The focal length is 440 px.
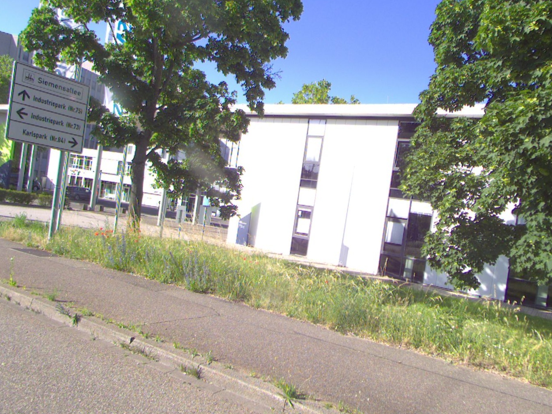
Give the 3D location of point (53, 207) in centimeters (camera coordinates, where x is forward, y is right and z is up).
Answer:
(3438, -1688, -9)

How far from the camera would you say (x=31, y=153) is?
44.9 m

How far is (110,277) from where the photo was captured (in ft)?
27.3

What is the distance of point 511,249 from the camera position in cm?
861

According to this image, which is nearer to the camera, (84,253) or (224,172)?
(84,253)

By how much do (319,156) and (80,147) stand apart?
14408 mm

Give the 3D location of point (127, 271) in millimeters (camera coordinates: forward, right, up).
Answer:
(9123, -3037, -1279)

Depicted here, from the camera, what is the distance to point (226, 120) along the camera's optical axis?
12915mm

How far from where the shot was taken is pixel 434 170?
1025 centimetres

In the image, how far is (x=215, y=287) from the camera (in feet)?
26.0

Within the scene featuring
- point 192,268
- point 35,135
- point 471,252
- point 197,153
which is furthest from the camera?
point 197,153

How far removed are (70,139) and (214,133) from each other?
14.0 ft

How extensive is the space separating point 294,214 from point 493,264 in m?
16.2

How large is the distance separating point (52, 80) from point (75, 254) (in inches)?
171

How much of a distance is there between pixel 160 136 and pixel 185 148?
969 mm

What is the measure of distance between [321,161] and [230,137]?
10.4m

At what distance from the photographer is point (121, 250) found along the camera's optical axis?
370 inches

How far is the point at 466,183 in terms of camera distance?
8409mm

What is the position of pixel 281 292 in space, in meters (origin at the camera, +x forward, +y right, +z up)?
(7.77, 0.10, -1.47)

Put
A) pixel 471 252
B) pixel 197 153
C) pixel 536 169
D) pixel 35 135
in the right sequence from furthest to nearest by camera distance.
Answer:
pixel 197 153
pixel 35 135
pixel 471 252
pixel 536 169

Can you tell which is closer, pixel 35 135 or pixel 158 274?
pixel 158 274

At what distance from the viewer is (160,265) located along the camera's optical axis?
29.3 ft

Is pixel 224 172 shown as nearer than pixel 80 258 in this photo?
No
